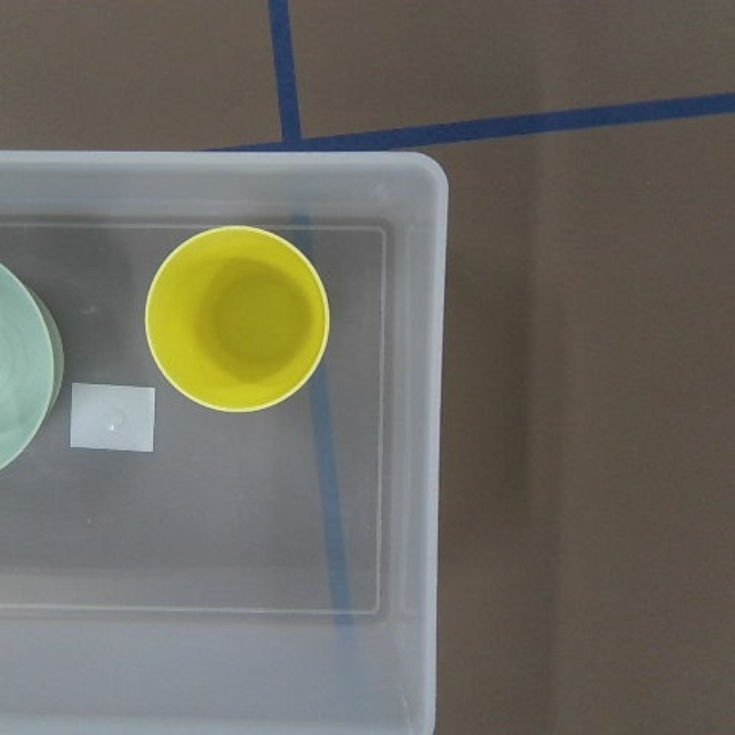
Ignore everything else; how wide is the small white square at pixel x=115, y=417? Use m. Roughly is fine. Approximately 0.05 m.
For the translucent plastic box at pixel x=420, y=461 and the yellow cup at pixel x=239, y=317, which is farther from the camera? The yellow cup.
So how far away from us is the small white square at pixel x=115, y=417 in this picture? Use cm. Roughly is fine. Approximately 39 cm.
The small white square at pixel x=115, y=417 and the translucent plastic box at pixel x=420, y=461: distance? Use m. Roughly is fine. Approximately 0.18 m.
